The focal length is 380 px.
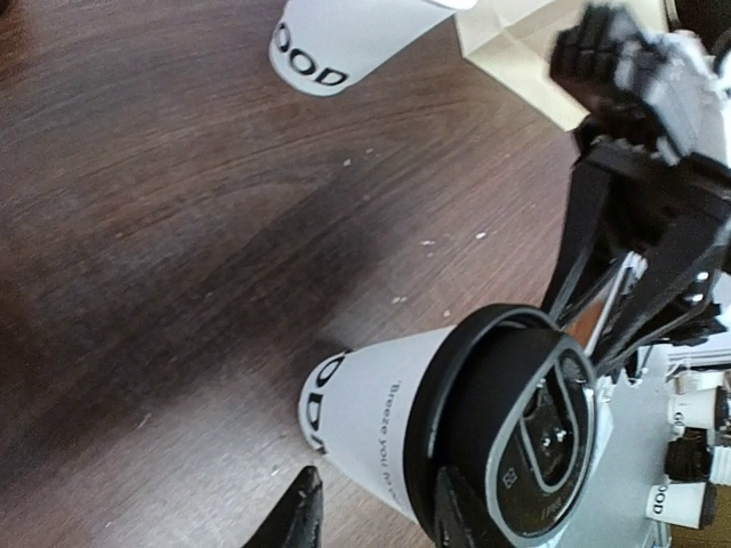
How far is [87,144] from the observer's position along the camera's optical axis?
143 millimetres

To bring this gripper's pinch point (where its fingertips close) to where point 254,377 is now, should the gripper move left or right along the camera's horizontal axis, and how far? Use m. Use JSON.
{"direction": "left", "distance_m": 0.060}

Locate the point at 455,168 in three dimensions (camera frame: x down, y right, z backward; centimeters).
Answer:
(-9.3, 6.3, -29.1)

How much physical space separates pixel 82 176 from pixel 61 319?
0.221 ft

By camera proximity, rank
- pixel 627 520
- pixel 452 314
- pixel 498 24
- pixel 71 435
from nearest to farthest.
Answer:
1. pixel 71 435
2. pixel 452 314
3. pixel 498 24
4. pixel 627 520

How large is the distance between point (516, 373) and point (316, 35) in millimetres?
187

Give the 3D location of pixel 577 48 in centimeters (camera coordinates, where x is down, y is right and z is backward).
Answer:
(-5.9, 5.0, -7.4)

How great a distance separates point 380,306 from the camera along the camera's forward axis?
0.229 metres

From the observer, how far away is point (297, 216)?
0.206m

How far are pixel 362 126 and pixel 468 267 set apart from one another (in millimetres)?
127

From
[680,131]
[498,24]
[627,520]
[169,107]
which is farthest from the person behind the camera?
[627,520]

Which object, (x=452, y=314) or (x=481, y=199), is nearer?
(x=452, y=314)

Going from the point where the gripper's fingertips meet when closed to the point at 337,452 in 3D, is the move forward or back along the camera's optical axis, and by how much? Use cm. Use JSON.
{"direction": "forward", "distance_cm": 5.3}

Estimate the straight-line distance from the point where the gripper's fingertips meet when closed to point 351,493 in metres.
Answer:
0.122

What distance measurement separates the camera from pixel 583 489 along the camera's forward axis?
0.111 metres

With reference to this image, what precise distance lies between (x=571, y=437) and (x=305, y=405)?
12.4 centimetres

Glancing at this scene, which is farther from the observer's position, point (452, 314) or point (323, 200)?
point (452, 314)

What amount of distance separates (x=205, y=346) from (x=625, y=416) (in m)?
0.519

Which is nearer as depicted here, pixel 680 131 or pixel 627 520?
pixel 680 131

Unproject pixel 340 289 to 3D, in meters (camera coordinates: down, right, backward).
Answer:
(0.002, -0.019, -0.214)

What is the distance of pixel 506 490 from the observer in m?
0.092

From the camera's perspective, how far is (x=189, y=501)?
0.482 ft

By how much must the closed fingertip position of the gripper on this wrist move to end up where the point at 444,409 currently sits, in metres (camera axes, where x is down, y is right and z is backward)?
(-0.020, 0.017, -0.006)

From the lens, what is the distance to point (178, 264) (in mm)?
165

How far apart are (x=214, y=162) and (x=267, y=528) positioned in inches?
6.88

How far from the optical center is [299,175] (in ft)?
0.690

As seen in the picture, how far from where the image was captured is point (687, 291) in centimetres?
12.9
